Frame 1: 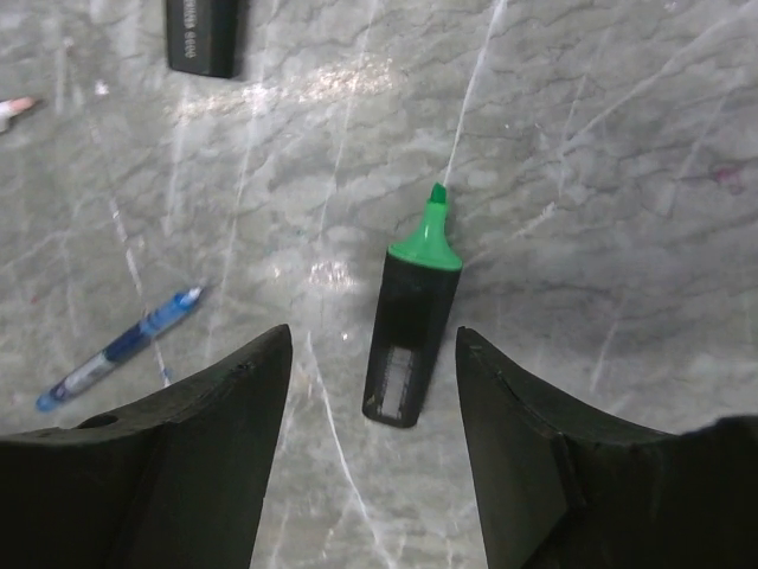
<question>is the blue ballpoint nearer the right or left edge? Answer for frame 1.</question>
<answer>left</answer>
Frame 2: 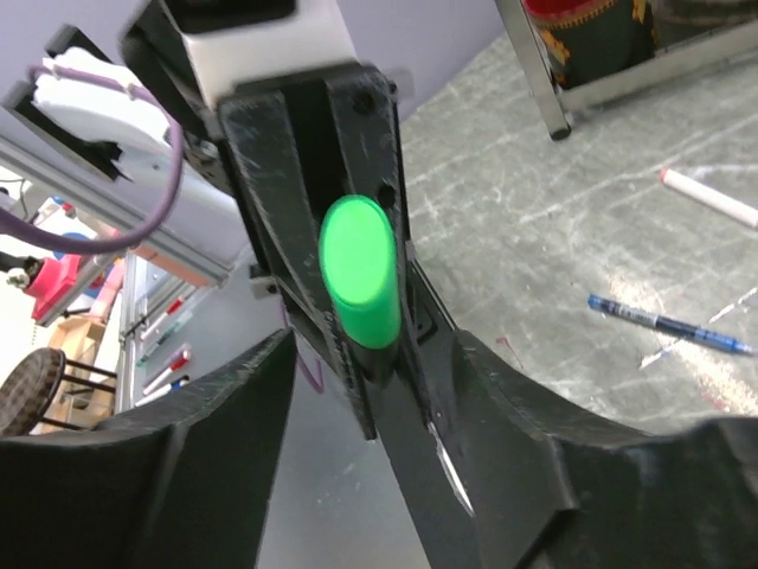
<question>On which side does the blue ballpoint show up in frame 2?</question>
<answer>right</answer>
